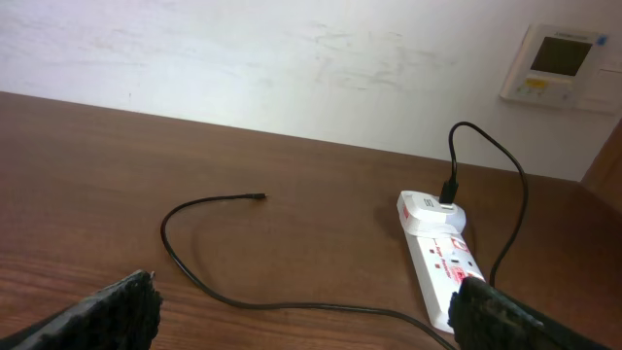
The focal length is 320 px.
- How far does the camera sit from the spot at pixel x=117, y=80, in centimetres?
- 58.9 centimetres
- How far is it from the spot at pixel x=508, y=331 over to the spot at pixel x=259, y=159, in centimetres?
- 47.4 centimetres
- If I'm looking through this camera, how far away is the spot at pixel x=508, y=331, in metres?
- 0.070 metres
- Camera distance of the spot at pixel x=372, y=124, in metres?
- 0.606 metres
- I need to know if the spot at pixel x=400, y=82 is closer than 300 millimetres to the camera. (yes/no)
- no
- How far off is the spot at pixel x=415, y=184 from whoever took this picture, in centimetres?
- 52.7 centimetres
